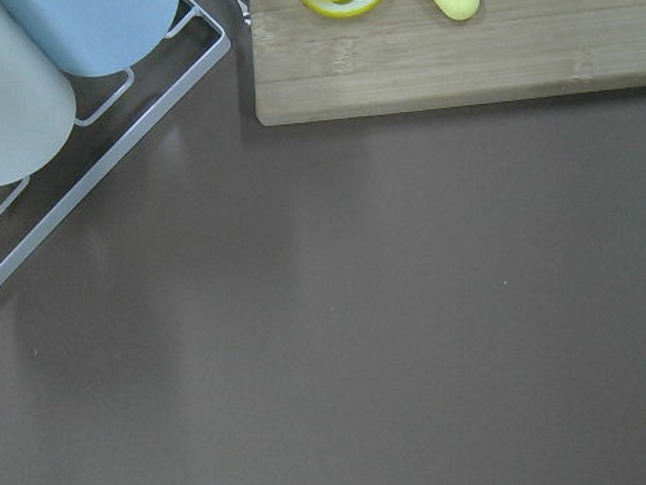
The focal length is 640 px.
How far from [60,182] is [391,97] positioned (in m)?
0.205

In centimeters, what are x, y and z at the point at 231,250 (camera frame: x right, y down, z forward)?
(-5.3, 0.5, 37.6)

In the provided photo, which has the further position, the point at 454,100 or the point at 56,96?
the point at 454,100

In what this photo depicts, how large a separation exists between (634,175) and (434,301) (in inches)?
5.29

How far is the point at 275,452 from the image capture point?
0.352 meters

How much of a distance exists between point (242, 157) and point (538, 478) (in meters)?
0.248

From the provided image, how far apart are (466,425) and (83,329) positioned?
0.745 feet

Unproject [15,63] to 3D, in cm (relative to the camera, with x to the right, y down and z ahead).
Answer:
(-12.9, -7.5, 27.8)

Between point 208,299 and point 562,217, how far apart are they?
20.9 centimetres

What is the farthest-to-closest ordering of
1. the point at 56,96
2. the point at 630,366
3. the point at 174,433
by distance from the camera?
1. the point at 174,433
2. the point at 630,366
3. the point at 56,96

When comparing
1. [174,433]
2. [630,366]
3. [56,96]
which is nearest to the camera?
[56,96]

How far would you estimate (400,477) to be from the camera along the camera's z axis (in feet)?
1.118

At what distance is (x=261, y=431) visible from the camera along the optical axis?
35.5 cm

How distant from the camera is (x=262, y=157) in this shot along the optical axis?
15.13 inches

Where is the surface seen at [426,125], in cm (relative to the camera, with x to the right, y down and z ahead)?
(6.1, -6.9, 37.6)

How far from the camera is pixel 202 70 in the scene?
0.396 metres

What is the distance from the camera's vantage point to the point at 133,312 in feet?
1.236

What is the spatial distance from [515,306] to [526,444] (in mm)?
75

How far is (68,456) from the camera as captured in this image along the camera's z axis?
366mm

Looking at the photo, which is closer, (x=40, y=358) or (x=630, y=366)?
(x=630, y=366)

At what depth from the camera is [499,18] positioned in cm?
36.4

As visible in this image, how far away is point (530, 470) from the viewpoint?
333mm

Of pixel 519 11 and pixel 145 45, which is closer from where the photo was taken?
pixel 145 45
